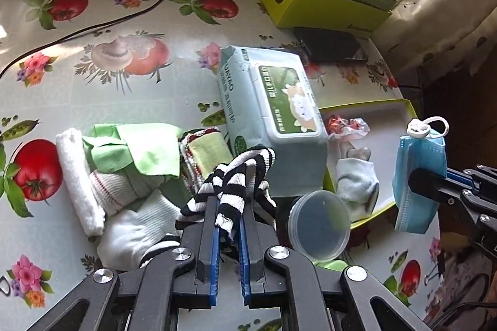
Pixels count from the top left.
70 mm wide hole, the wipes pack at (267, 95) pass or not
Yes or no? no
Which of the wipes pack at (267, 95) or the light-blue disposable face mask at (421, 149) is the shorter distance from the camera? The closer one is the light-blue disposable face mask.
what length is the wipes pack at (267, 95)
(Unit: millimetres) I make the wipes pack at (267, 95) about 167 mm.
